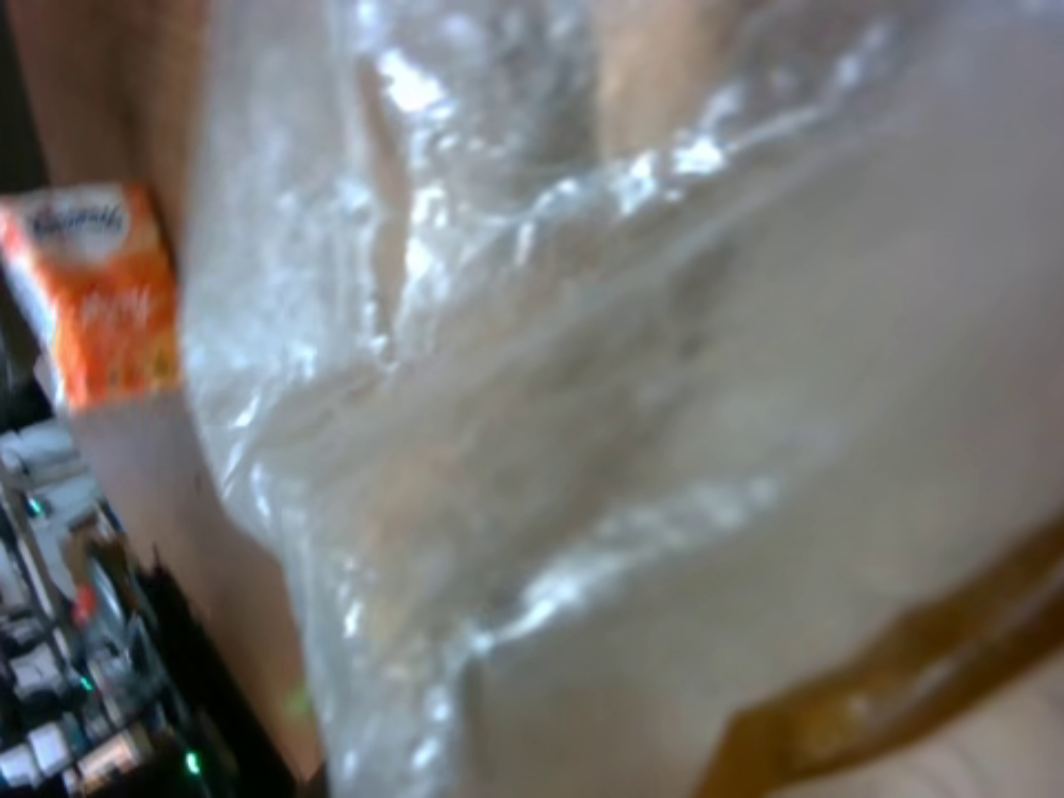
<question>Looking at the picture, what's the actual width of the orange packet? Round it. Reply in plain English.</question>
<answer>From the image, the width of the orange packet is estimated at 5 centimetres.</answer>
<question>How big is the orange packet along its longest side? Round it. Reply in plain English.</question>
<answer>Based on the photo, the length of the orange packet is estimated at 7 centimetres.</answer>
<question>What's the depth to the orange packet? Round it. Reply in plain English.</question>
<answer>In camera coordinates, the orange packet has a depth of 25 centimetres.</answer>
